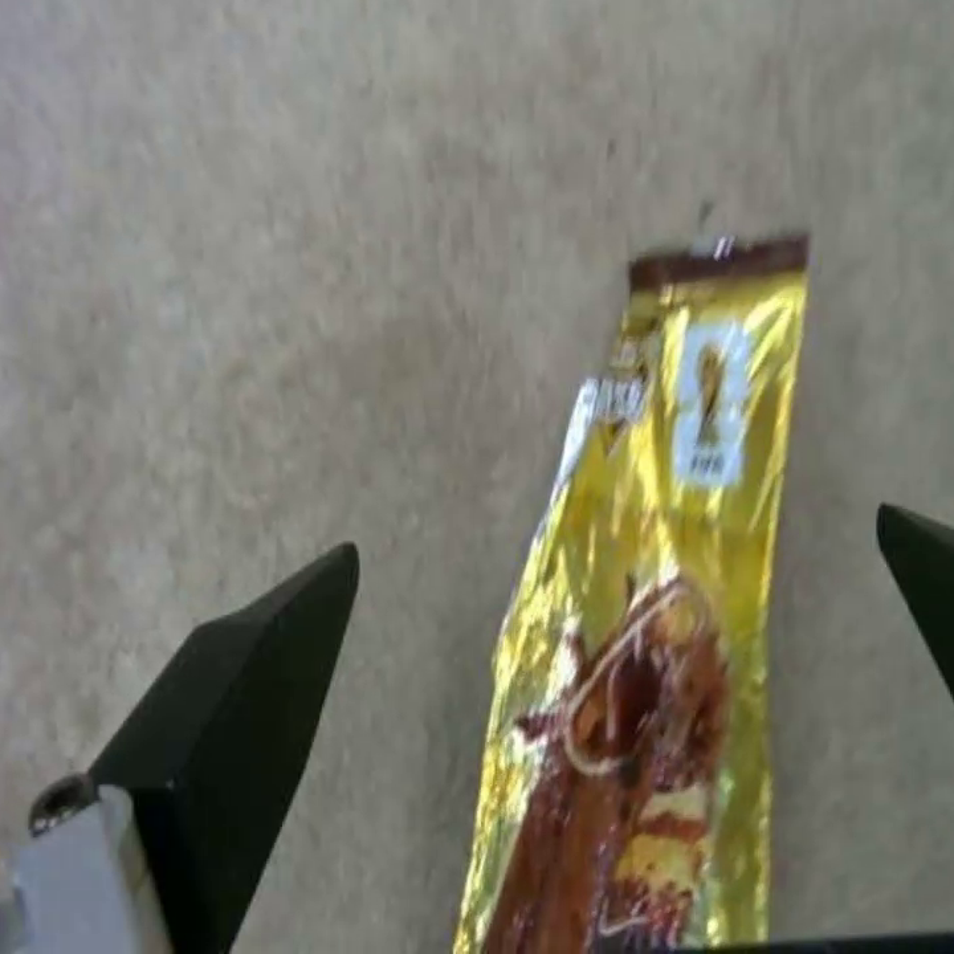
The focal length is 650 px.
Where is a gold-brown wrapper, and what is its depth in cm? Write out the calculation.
Pixel: (659, 525)
Edge pixels: (517, 588), (766, 604)
Size in the image = √((766 − 517)² + (604 − 588)²) = 250 px
Physical size ≈ 5.9 cm
Distance = focal length × physical size / size in the image = 650 × 5.9 / 250 = 15.3 cm
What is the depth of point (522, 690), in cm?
15.2
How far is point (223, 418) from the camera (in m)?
0.182
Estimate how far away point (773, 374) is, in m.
0.152
